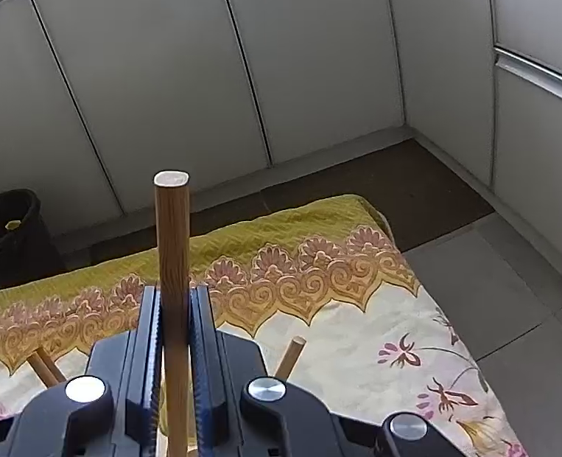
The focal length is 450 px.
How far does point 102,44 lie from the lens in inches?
34.62

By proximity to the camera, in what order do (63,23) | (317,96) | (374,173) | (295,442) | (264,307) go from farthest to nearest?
(374,173) > (317,96) > (63,23) > (264,307) > (295,442)

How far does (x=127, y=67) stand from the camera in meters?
0.926

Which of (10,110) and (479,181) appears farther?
(479,181)

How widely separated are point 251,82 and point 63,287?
2.205ft

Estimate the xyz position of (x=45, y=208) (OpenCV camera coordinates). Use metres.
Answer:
(-0.598, -0.044, 1.051)

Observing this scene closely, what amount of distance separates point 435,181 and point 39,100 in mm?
1006

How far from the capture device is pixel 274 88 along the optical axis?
3.508ft

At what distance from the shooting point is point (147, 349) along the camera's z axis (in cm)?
9.1

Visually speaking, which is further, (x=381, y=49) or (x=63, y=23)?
(x=381, y=49)

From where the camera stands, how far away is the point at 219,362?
92 millimetres

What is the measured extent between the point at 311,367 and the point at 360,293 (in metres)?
0.105

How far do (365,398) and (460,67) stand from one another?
2.444ft

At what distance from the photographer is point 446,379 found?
1.315 ft

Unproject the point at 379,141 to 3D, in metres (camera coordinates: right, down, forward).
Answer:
(0.289, -0.240, 1.272)

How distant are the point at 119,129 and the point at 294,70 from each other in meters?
0.445

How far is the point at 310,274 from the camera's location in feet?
1.776

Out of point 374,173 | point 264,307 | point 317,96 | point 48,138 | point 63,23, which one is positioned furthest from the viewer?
point 374,173

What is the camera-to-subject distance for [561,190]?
2.317 feet

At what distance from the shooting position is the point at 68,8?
2.653 feet

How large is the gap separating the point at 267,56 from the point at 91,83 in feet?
1.363

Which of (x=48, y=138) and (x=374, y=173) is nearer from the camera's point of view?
(x=48, y=138)

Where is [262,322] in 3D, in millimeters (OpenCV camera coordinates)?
(-18, 104, 500)
